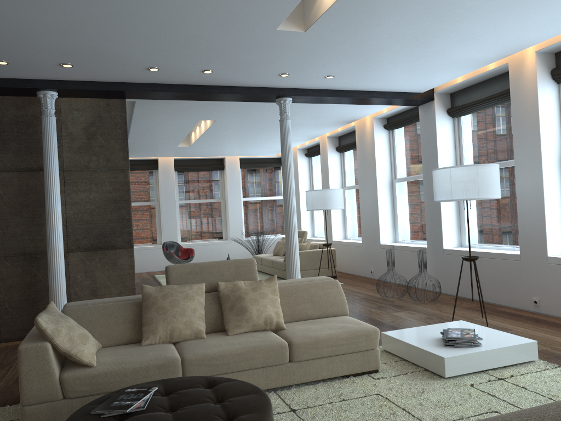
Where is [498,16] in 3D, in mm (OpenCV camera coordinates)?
(1975, -1756, 4405)

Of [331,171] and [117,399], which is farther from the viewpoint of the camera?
[331,171]

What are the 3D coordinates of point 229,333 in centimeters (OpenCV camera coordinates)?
(-40, 96, 380)

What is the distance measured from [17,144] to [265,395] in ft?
15.6

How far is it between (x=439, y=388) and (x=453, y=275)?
3.86 m

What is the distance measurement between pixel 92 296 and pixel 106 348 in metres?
2.61

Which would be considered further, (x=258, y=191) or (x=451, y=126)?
(x=258, y=191)

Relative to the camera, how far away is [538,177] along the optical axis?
5554 mm

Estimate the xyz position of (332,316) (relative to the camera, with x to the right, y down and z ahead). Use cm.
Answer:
(46, 93, 429)

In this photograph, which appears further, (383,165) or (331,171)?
(331,171)

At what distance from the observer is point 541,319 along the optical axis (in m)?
5.37

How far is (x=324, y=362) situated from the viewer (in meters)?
3.69

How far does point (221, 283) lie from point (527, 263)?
3.82 metres

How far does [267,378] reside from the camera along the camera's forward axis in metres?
3.54

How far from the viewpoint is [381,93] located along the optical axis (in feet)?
22.8

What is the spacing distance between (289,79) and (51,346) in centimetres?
419

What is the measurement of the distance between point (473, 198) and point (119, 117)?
434 cm

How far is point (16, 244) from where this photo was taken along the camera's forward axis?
5756mm

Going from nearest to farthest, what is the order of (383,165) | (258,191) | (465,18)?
(465,18)
(383,165)
(258,191)

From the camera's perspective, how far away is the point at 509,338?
4.02 metres

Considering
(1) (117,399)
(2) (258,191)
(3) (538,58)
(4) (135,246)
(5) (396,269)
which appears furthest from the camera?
(2) (258,191)

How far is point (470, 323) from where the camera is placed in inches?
181

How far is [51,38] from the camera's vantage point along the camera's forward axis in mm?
4318
